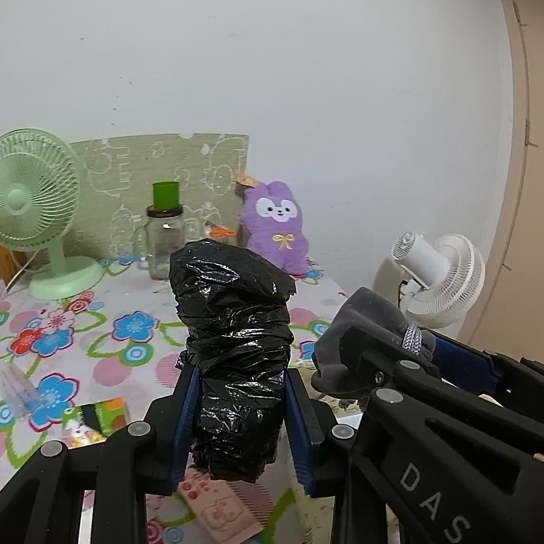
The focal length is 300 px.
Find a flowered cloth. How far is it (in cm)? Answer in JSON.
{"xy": [113, 340], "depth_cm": 40.2}
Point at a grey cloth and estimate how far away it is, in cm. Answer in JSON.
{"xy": [367, 309], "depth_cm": 13.3}
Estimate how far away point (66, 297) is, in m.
0.495
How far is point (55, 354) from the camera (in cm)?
36.5
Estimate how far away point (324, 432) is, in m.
0.073
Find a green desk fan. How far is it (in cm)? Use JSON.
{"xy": [25, 186], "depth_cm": 34.1}
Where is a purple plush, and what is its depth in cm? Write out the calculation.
Location: (271, 216)
Edge pixels: (249, 235), (302, 224)
Apparent span = sqrt((302 - 249)^2 + (235 - 224)^2) = 54 px
Actual span: about 11.6 cm
Distance from the camera = focal length * actual span / apparent span = 300 * 11.6 / 54 = 64.4 cm
